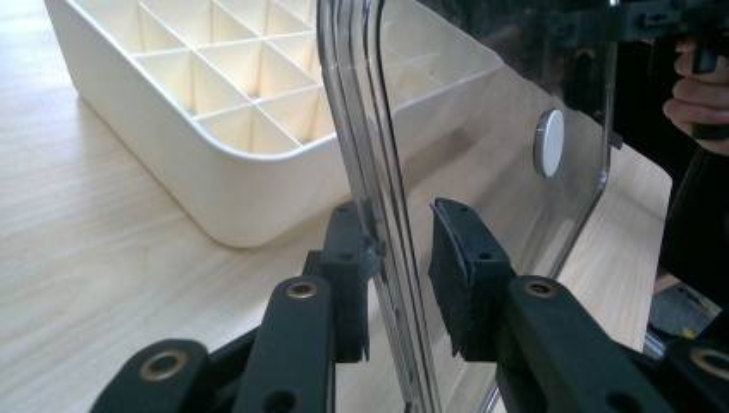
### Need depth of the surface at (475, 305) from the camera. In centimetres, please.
7.7 centimetres.

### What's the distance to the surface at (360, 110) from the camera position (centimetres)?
7.5 centimetres.

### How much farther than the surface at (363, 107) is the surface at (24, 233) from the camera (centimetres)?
10.3 centimetres.

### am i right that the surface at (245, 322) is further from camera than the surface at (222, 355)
Yes.

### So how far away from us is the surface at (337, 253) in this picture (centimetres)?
7.8 centimetres.

